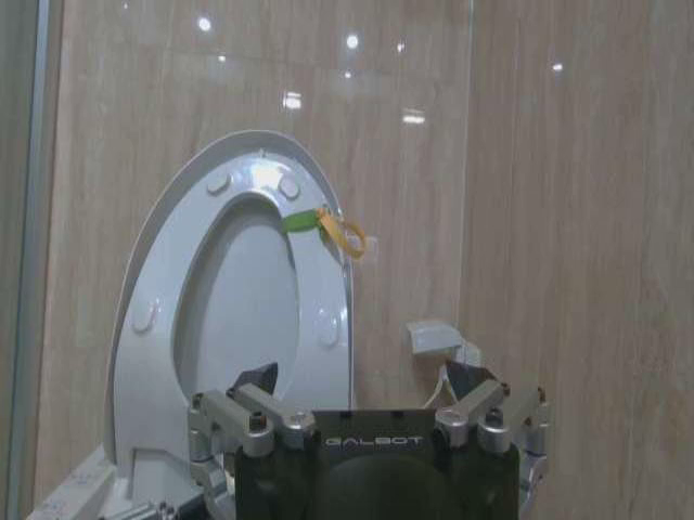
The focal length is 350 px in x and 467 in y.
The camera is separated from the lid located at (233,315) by 61cm.
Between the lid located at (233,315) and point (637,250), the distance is 58cm.
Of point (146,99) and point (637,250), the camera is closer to point (637,250).
